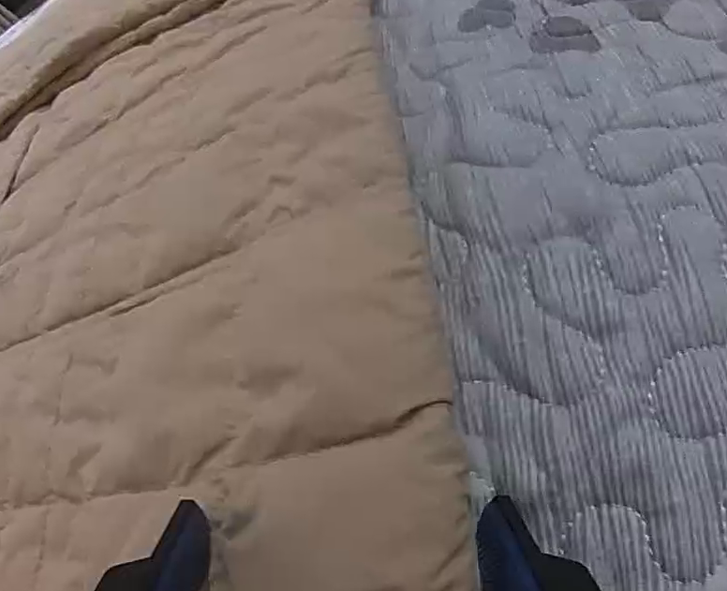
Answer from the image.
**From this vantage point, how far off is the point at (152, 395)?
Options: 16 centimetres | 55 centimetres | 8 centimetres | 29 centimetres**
16 centimetres

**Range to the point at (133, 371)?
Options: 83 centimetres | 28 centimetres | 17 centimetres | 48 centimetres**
17 centimetres

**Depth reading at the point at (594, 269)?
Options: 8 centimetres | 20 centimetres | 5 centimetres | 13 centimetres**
13 centimetres

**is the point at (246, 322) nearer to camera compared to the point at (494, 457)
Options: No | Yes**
No

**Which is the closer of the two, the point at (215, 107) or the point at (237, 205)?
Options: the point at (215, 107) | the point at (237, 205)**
the point at (237, 205)

